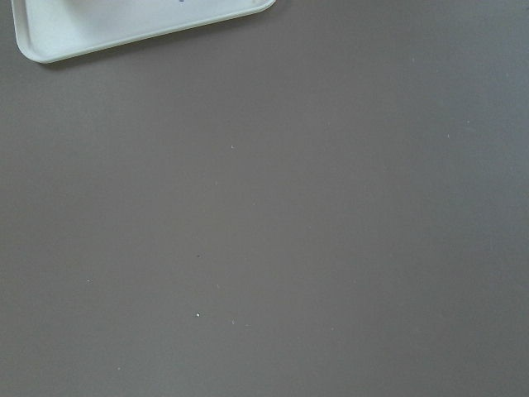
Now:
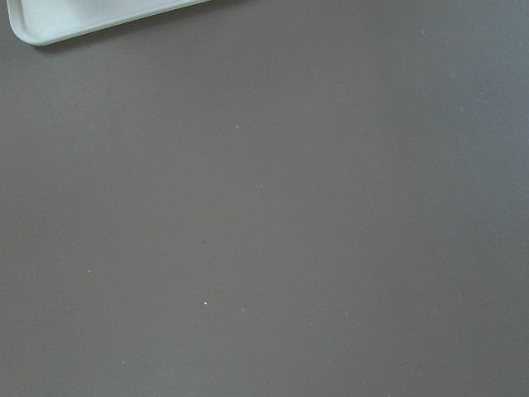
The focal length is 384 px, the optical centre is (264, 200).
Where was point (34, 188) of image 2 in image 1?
[37, 201]
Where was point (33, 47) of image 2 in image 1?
[38, 64]
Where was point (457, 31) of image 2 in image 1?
[446, 59]
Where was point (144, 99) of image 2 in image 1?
[143, 118]
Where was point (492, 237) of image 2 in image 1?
[473, 261]
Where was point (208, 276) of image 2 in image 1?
[201, 290]
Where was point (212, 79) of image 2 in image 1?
[209, 100]
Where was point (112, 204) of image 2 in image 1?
[111, 218]
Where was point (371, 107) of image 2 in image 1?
[361, 132]
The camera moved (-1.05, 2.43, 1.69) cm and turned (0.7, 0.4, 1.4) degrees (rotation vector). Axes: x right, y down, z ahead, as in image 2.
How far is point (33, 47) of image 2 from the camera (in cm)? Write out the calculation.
Match in image 1: (38, 64)
Lens distortion: small
Without the rotation = (38, 64) rotated by (-0.7, -0.4, -1.4) degrees = (32, 74)
Shift in y = 74 − 47 = 27 px
Pixels from centre = 74 − 200 = -126 px
Depth = (focal length × move down − pixels from centre × move ahead) / shift = (384 × 2.43 − (-126) × 1.69) / 27 = (933.12 − (-212.94)) / 27 = 1146.06 / 27 = 42.4 cm
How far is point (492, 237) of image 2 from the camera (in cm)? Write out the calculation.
Match in image 1: (473, 261)
Lens distortion: small
Without the rotation = (473, 261) rotated by (-0.7, -0.4, -1.4) degrees = (471, 260)
Shift in y = 260 − 237 = 23 px
Pixels from centre = 260 − 200 = 60 px
Depth = (focal length × move down − pixels from centre × move ahead) / shift = (384 × 2.43 − 60 × 1.69) / 23 = (933.12 − 101.4) / 23 = 831.72 / 23 = 36.2 cm
